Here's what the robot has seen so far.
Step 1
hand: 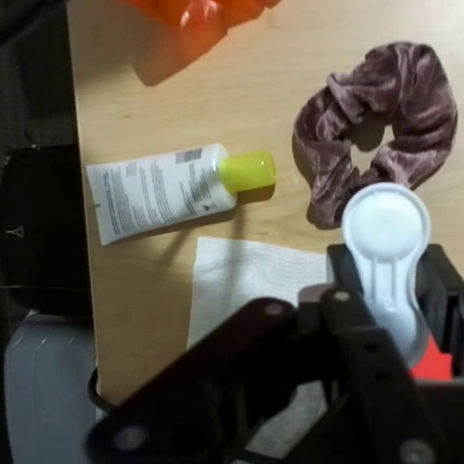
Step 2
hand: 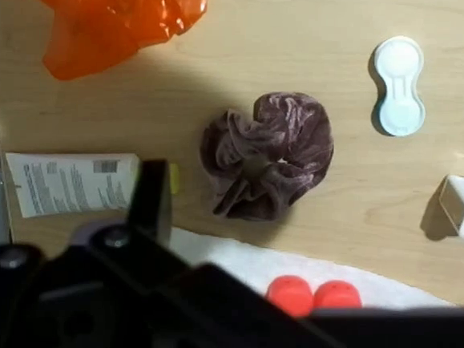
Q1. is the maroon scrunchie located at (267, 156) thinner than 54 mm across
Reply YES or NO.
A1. NO

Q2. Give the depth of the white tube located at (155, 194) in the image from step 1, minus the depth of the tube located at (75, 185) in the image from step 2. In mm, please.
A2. -127 mm

